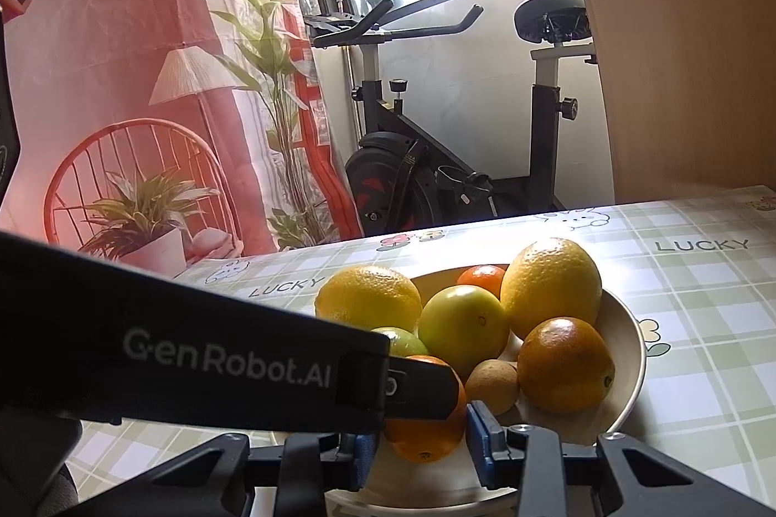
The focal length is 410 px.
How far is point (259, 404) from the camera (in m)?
0.07
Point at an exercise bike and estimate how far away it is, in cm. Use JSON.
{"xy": [409, 182], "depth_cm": 117.7}
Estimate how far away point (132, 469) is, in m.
0.21
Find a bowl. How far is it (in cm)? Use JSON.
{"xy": [402, 489], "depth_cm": 16.0}
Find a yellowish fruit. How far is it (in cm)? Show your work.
Location: (492, 382)
Edges: (472, 371), (517, 398)
Size in pixels = √((517 − 472)² + (398 − 371)²) = 52 px
Physical size ≈ 2.3 cm
Distance from the camera = focal length × physical size / size in pixels = 410 × 2.3 / 52 = 18.1 cm
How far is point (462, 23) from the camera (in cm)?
101.0
